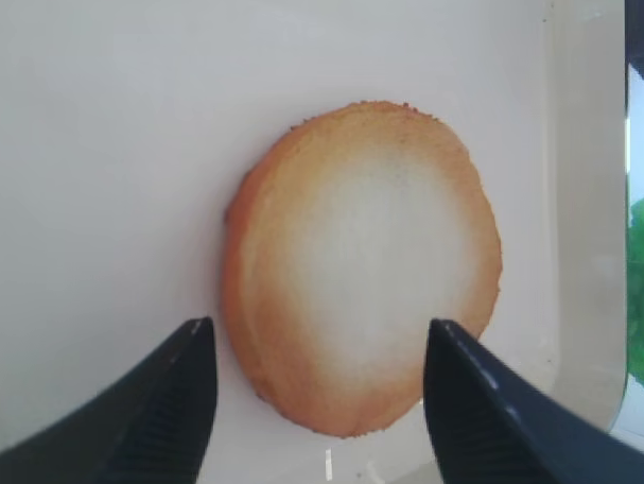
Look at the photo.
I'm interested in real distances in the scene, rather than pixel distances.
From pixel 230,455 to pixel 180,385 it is 6.5 cm.
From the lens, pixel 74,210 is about 12.0 cm away.
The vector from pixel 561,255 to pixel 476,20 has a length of 9.8 cm.
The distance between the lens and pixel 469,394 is 9.3 cm.
